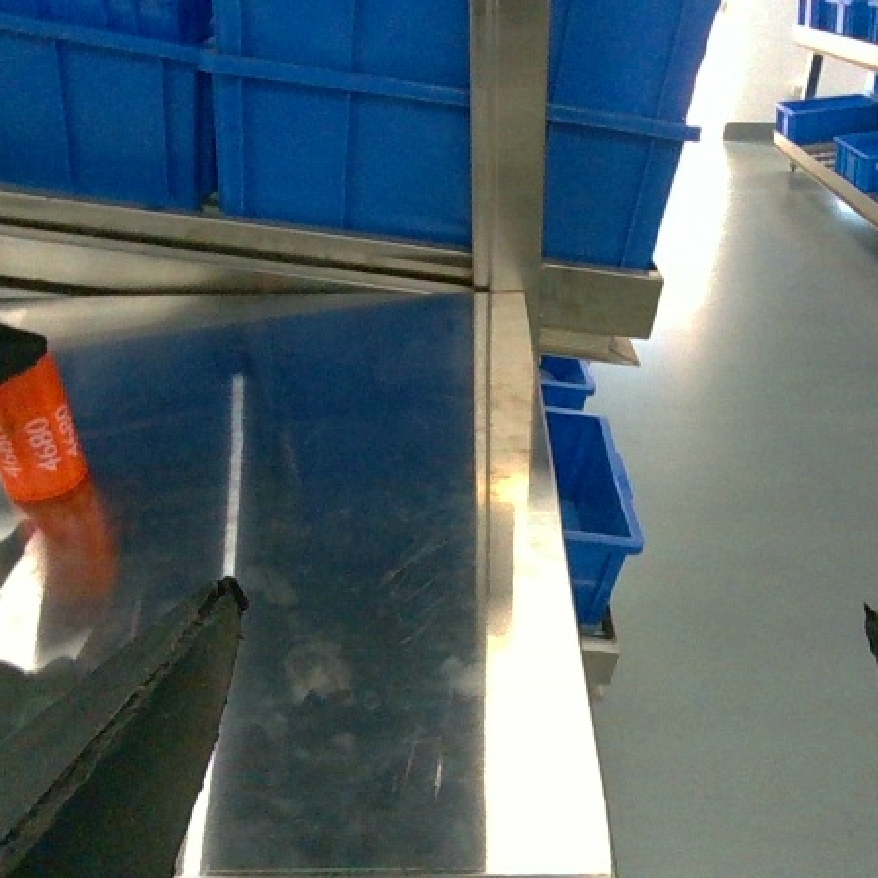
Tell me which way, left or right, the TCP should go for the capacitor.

Left

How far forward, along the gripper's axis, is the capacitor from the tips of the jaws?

About 30.2 centimeters

